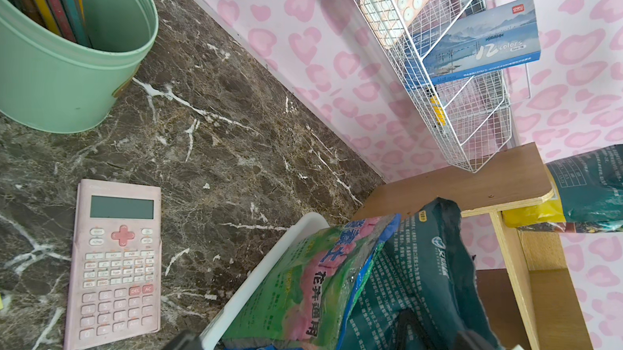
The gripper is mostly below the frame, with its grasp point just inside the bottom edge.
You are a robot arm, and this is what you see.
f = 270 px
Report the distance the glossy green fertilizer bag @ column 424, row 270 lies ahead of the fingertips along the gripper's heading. 145 mm
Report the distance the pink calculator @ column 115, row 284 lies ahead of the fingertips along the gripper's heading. 151 mm
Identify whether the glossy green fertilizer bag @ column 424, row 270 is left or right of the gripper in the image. Right
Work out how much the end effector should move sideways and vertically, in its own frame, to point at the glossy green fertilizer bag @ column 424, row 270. Right by 99 mm, down by 99 mm
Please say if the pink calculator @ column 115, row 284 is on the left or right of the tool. Left
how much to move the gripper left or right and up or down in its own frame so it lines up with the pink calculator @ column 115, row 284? Left by 227 mm, down by 122 mm
